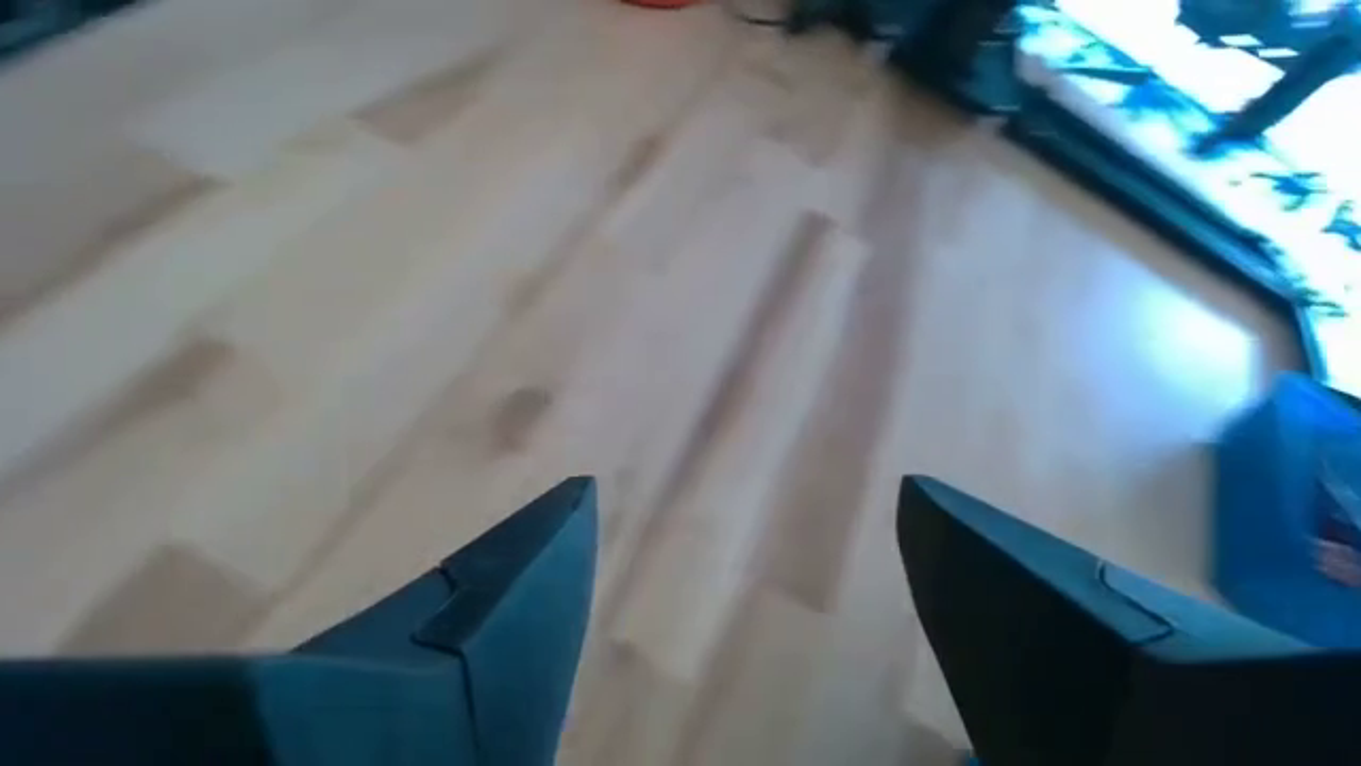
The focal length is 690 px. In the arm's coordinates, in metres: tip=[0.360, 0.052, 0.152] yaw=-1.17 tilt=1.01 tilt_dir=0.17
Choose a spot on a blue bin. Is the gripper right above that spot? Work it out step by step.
Blue bin: pixel (1272, 586)
Going straight down, the gripper lands at: (559, 694)
Gap right in the image ≈ 0.367 m
Gap up in the image ≈ 0.071 m
Image right, in the arm's axes = (cos(yaw), sin(yaw)) = (cos(-1.17), sin(-1.17)) = (0.390, -0.921)
Image up, in the arm's axes = (-sin(yaw), cos(yaw)) = (0.921, 0.390)
Move = gap right × image right + gap up × image up = 0.367 × (0.390, -0.921) + 0.071 × (0.921, 0.390) = (0.209, -0.310) m
New position = tip + move = (0.360, 0.052) + (0.209, -0.310) = (0.569, -0.258) m
Distance to move = √(0.209² + (-0.310)²) = 0.374 m
Lined up (within 0.02 m)? 0.374 ≥ 0.02, so no
